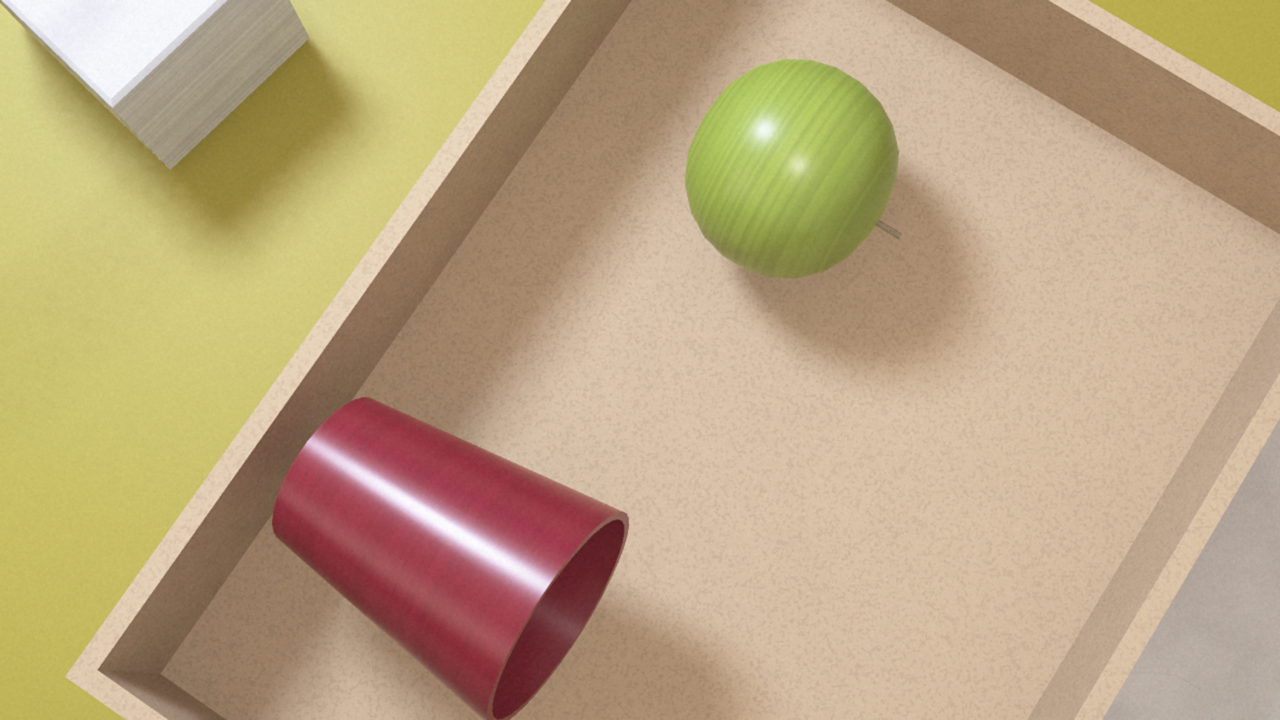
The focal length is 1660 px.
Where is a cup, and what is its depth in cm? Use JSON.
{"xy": [450, 549], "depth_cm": 54.0}
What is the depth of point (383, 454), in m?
0.560
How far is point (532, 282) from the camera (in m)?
0.663
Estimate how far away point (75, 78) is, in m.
0.689
